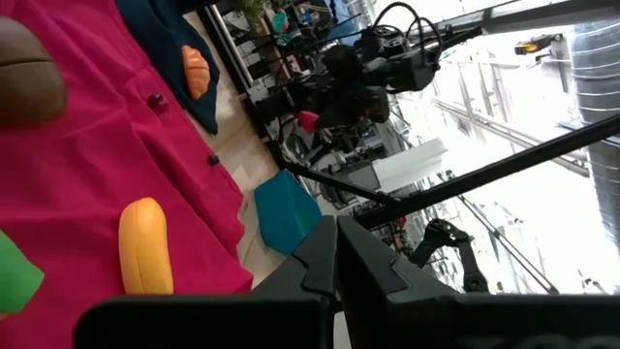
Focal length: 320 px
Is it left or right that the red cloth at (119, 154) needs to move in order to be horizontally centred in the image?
right
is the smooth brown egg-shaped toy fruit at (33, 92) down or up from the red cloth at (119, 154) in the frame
up
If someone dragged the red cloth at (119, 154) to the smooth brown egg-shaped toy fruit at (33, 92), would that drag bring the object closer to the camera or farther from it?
closer
